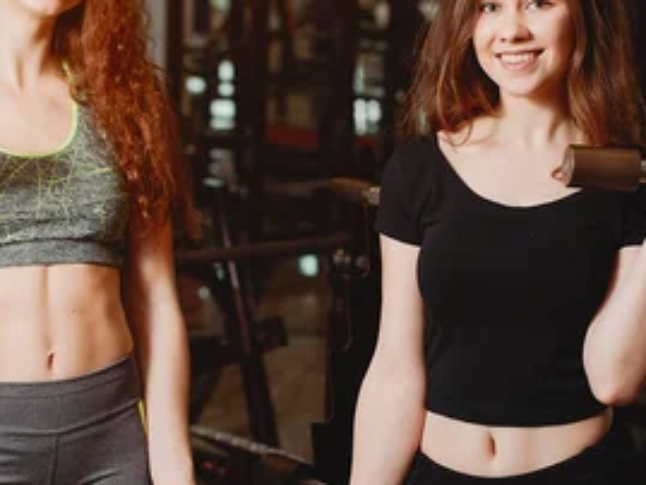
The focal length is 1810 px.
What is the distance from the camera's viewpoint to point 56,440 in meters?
1.86

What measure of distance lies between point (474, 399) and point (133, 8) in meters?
0.57

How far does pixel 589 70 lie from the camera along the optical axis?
1986 millimetres

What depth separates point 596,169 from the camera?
180 cm

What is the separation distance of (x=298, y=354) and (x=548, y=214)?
3.72m

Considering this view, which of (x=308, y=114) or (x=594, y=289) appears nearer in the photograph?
(x=594, y=289)

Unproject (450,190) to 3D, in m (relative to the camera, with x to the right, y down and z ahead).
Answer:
(0.14, -0.06, 1.95)

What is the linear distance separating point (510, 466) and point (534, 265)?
21 centimetres

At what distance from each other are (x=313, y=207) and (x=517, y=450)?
205 inches

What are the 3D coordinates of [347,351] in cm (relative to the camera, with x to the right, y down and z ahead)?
(3, 15, 247)

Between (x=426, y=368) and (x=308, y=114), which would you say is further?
(x=308, y=114)

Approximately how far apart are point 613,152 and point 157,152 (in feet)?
1.63

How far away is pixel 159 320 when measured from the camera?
6.61 feet

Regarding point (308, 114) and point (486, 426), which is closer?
point (486, 426)

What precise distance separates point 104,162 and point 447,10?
16.4 inches

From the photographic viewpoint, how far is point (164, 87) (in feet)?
6.79

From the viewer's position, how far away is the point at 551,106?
6.55 ft

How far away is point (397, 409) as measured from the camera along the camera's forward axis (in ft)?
6.43

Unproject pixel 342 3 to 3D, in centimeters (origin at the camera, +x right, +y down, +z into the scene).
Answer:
(7, -87, 665)

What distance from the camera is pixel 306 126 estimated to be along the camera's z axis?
35.1 feet

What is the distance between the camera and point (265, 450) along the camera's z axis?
2.75 meters
